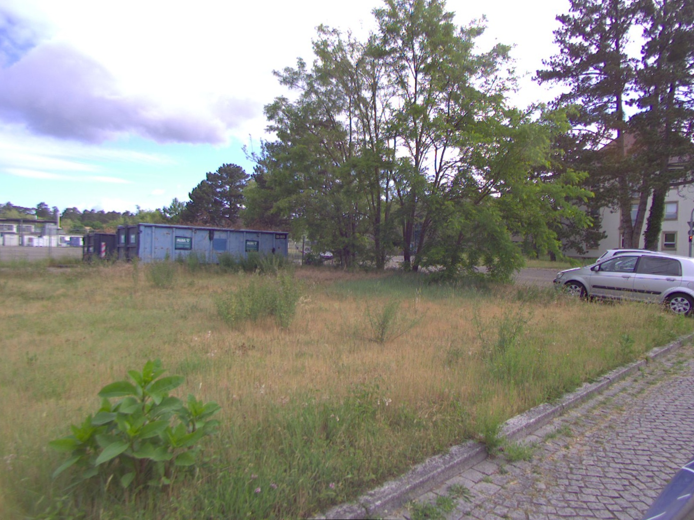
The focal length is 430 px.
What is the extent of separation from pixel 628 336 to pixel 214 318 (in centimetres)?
673

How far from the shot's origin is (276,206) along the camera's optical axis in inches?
586

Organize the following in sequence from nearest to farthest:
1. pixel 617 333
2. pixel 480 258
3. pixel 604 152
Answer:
pixel 617 333 → pixel 480 258 → pixel 604 152

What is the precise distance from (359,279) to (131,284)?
21.1ft

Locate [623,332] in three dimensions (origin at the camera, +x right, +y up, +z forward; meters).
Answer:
(4.60, -1.16, 7.15)

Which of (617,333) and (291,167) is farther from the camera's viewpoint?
(291,167)

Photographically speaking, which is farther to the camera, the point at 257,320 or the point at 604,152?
the point at 604,152

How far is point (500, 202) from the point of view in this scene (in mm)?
13182

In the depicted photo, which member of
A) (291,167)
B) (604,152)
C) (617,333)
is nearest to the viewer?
(617,333)

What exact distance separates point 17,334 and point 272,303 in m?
3.73

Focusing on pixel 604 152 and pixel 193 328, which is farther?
pixel 604 152

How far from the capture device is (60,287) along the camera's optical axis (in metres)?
11.0

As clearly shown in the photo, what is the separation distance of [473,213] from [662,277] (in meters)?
4.85

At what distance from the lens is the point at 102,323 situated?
293 inches

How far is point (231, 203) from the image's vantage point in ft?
252

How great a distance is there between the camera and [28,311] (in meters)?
8.42

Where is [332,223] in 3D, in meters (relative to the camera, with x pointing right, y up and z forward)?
(-0.55, 1.41, 17.11)

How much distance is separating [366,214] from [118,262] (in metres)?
8.82

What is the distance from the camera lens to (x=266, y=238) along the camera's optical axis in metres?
19.1

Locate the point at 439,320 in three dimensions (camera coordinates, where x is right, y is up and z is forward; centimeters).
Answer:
(179, -112, 832)

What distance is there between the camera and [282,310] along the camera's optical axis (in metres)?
7.32

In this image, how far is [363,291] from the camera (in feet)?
38.0

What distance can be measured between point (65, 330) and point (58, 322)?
76 centimetres
